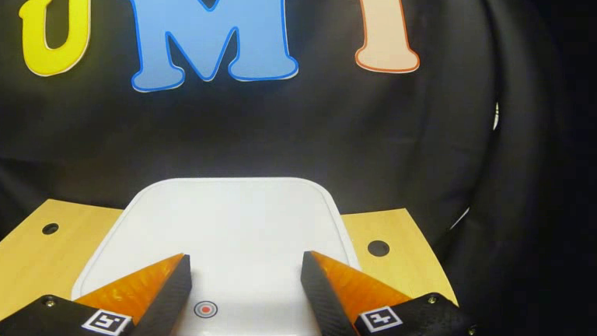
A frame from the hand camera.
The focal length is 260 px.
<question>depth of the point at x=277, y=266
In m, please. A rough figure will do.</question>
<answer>Roughly 0.17 metres.</answer>
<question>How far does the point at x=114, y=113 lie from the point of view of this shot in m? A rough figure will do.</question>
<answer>Roughly 0.40 metres.</answer>
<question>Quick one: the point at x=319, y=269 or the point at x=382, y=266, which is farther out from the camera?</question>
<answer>The point at x=382, y=266.</answer>
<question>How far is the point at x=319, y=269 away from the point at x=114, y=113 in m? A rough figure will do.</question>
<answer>Roughly 0.52 metres.</answer>
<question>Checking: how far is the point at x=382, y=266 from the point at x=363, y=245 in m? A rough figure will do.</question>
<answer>Roughly 0.08 metres.</answer>
